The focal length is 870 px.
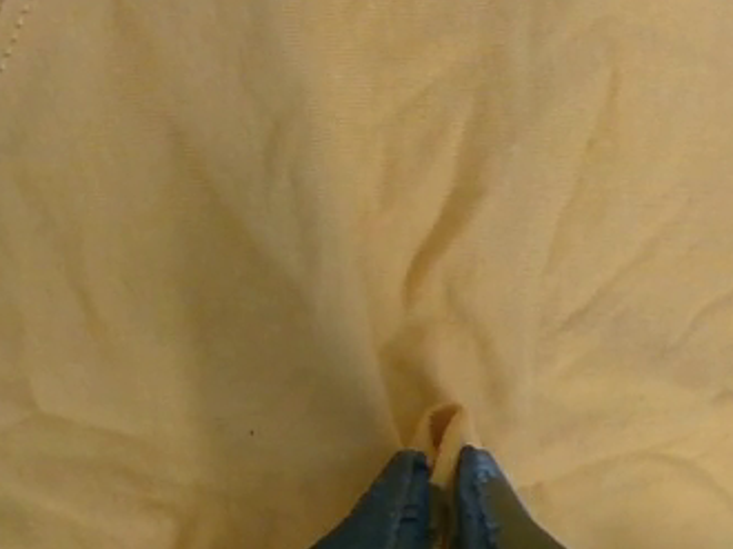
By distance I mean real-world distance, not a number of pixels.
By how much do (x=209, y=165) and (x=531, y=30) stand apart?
6.4 centimetres

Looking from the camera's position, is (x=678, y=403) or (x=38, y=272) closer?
(x=38, y=272)

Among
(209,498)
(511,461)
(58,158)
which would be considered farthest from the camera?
(511,461)

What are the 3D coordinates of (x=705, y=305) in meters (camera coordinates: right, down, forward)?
(0.079, 0.007, 0.196)

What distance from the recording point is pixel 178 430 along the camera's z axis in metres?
0.155

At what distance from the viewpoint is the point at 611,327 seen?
0.618 ft

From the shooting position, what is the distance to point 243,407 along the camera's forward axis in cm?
15.6

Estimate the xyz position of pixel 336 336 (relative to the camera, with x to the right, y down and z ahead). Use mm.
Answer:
(-5, 11, 156)

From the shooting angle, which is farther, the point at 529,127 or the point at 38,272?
the point at 529,127

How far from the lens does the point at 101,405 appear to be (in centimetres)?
14.9

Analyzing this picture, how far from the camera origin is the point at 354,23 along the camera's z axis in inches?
5.79

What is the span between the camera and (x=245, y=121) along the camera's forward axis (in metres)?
0.143

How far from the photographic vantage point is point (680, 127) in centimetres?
17.9

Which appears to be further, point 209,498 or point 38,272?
point 209,498

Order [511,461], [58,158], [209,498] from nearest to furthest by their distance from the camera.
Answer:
[58,158], [209,498], [511,461]

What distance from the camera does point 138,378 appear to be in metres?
0.149

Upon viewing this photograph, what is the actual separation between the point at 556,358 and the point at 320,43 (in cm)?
8.3

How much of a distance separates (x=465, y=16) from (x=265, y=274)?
0.187ft

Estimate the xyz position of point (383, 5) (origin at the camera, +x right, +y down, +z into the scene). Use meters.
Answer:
(0.003, -0.044, 0.149)

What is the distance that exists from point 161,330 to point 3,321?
0.024 metres

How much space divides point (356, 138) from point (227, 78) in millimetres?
23

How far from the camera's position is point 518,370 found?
0.179m
